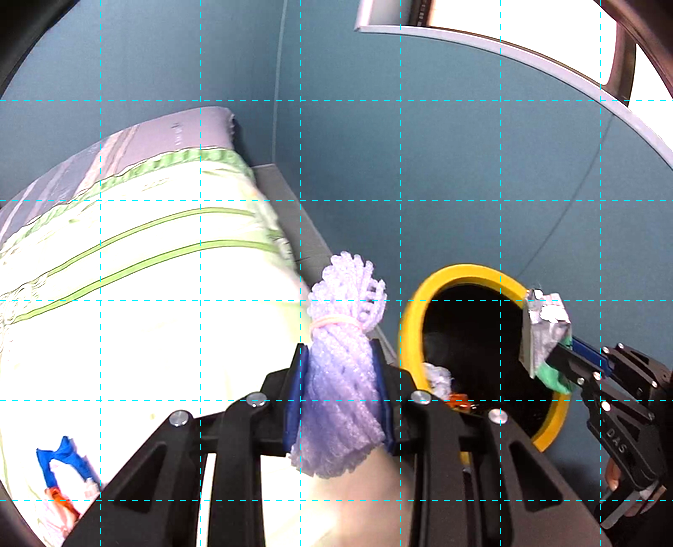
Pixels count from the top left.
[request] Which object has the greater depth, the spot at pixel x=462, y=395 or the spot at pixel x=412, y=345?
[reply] The spot at pixel x=462, y=395
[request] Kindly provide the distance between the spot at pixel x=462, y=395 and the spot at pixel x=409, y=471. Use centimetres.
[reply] About 24.5 centimetres
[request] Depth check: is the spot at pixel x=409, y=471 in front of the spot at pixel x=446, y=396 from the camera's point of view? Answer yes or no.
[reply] Yes
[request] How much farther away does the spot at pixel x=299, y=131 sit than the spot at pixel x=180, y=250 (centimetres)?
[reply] About 72.0 centimetres
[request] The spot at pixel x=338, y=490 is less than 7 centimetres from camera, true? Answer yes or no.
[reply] No
